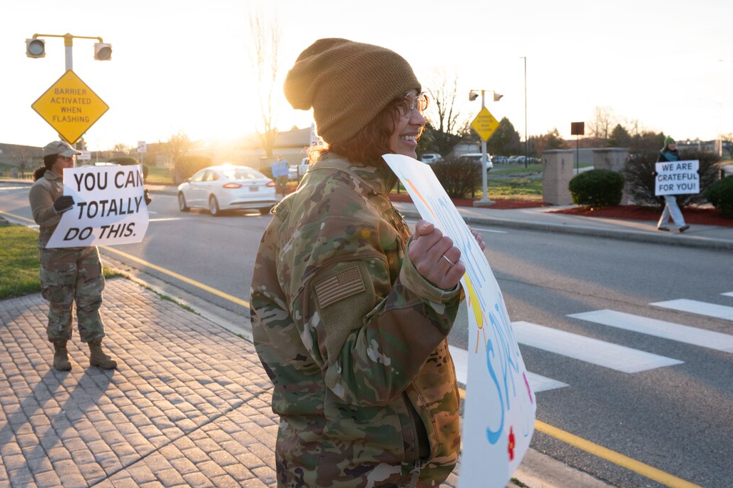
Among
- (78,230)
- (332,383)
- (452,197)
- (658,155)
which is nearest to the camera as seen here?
(332,383)

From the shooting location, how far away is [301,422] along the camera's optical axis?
1.83 meters

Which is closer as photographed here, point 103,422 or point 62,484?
point 62,484

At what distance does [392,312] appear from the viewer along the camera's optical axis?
1516 millimetres

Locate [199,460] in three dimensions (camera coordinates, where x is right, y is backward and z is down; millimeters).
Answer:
(-946, -4245, 1225)

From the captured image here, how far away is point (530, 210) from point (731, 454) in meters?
16.8

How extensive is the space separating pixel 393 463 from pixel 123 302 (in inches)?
307

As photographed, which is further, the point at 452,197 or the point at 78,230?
the point at 452,197

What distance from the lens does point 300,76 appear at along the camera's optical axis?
1.89 m

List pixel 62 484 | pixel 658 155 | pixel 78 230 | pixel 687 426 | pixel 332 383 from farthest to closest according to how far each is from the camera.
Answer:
pixel 658 155, pixel 78 230, pixel 687 426, pixel 62 484, pixel 332 383

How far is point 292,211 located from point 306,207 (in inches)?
3.4

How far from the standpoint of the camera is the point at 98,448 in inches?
175

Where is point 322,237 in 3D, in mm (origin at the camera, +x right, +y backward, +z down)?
(-93, -1590, -13)

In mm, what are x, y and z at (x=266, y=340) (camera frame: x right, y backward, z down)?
(-251, -1881, 242)

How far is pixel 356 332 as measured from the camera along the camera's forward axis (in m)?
1.56

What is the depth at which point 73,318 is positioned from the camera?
8.04 metres

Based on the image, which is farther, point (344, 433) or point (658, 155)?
point (658, 155)

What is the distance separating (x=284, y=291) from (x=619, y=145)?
6255cm

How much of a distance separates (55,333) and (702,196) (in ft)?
50.5

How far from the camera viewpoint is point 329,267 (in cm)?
157

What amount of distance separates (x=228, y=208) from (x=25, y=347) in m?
15.3

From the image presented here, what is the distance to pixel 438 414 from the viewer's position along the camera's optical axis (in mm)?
1809

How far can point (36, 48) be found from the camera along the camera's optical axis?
42.8 feet
